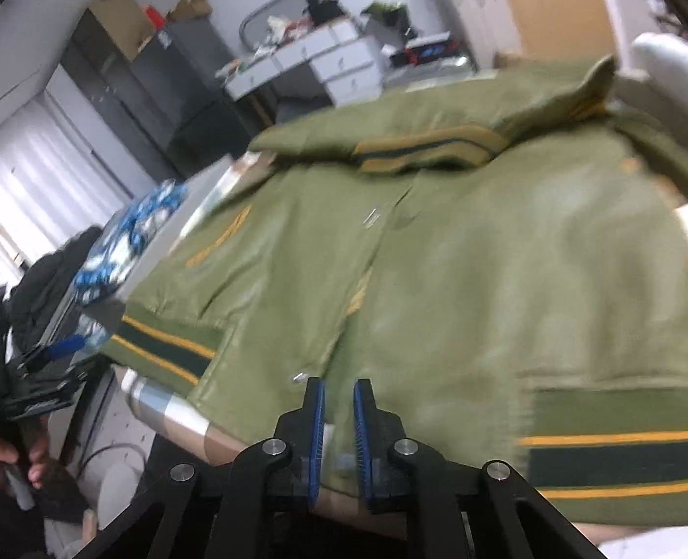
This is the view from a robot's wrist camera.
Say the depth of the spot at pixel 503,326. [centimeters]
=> about 13 centimeters
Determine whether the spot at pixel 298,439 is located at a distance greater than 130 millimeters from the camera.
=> no
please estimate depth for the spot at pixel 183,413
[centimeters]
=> about 20 centimeters
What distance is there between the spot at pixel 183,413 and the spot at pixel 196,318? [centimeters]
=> about 8 centimeters
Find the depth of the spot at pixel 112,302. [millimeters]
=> about 380 millimeters
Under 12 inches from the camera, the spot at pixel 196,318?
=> yes
